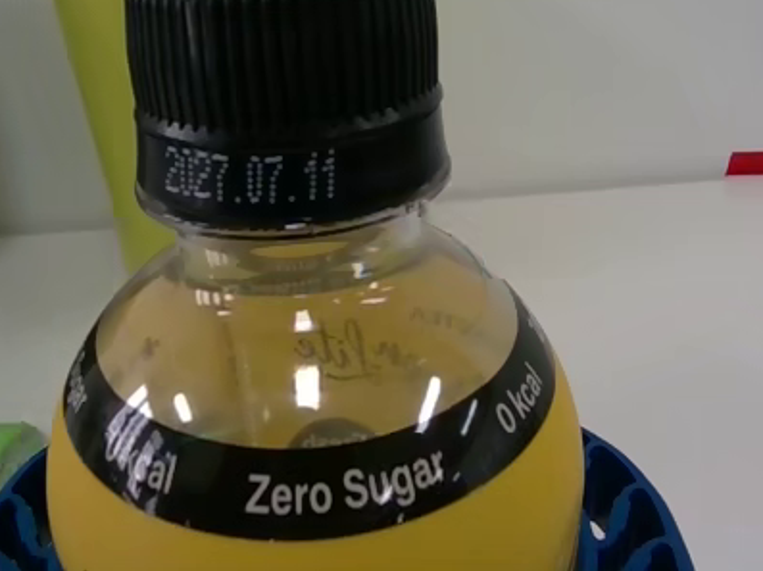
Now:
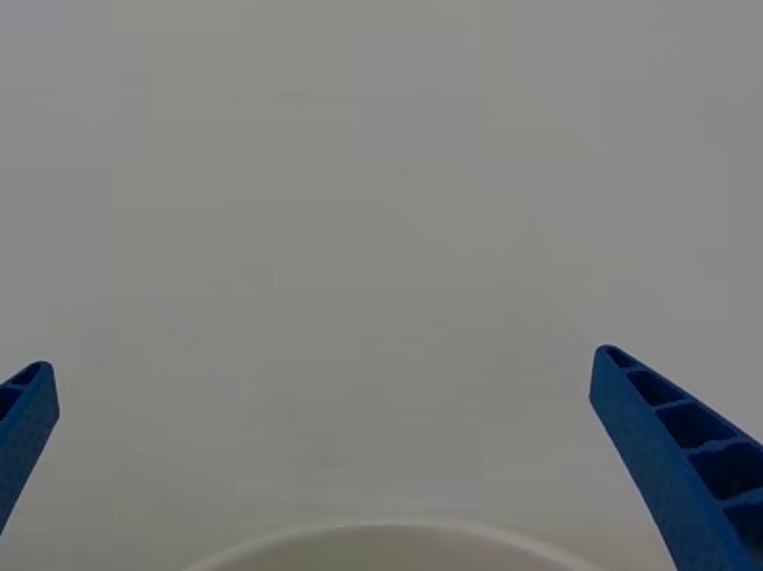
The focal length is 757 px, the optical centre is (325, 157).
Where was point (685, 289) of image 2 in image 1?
out of view
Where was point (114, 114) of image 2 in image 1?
out of view
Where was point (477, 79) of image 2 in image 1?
out of view
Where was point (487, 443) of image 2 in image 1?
out of view
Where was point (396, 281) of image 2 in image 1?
out of view
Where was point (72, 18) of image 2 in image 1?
out of view
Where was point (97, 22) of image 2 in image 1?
out of view
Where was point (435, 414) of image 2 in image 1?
out of view
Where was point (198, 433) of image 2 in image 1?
out of view
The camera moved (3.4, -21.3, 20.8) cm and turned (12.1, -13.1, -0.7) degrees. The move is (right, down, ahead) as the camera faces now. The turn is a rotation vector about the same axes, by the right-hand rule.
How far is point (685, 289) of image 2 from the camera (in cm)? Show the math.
Match in image 1: out of view, so can't triangulate
Depth ≈ 25.9 cm
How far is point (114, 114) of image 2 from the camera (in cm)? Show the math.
Match in image 1: out of view, so can't triangulate
Depth ≈ 29.0 cm
